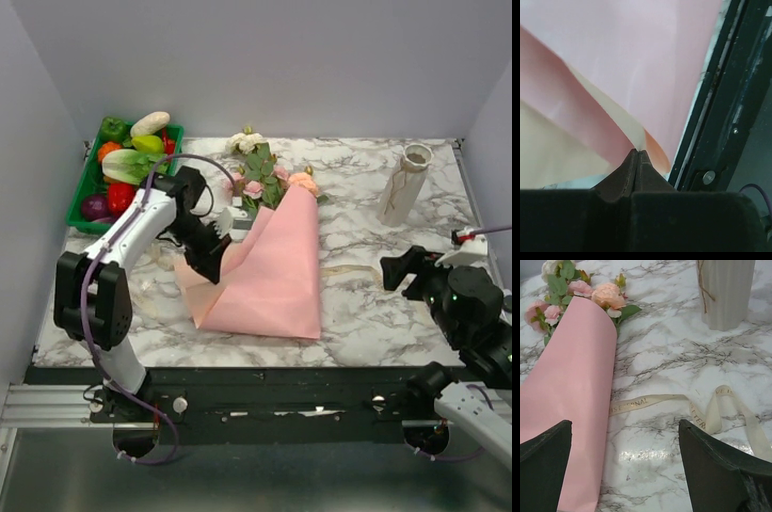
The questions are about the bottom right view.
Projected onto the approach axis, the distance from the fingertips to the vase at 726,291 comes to 255 millimetres.
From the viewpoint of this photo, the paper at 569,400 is 383 millimetres away.
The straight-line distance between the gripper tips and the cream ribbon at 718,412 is 253 millimetres.
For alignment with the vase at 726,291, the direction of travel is right.
